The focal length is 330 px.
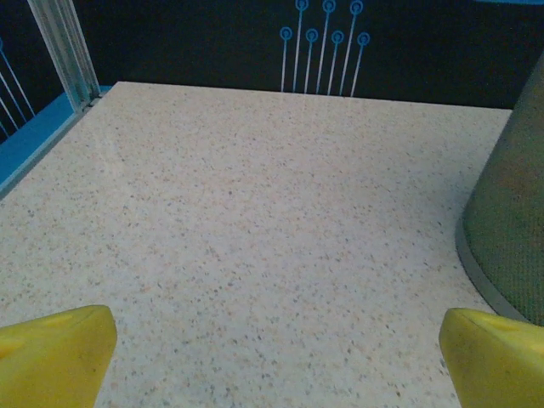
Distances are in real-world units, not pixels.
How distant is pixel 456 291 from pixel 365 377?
0.112 m

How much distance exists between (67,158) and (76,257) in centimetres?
15.4

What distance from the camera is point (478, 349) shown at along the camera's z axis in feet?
0.253

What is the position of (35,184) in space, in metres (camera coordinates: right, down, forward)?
(-0.245, -0.019, 0.339)

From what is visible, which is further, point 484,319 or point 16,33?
point 16,33

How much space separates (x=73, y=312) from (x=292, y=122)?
1.323 feet

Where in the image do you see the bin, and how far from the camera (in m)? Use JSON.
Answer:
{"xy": [510, 195], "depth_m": 0.234}

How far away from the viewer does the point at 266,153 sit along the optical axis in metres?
0.397

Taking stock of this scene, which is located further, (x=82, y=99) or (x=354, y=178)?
(x=82, y=99)

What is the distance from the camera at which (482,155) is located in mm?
415

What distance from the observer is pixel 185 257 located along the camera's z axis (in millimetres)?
281

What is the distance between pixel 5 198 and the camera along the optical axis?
0.323m

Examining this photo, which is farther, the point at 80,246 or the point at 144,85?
the point at 144,85

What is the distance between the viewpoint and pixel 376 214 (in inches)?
12.97

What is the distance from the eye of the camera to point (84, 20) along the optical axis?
0.475 meters

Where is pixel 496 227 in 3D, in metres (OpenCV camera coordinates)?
(0.171, 0.018, 0.249)

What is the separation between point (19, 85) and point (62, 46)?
0.304 ft

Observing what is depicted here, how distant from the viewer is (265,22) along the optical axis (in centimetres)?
46.2
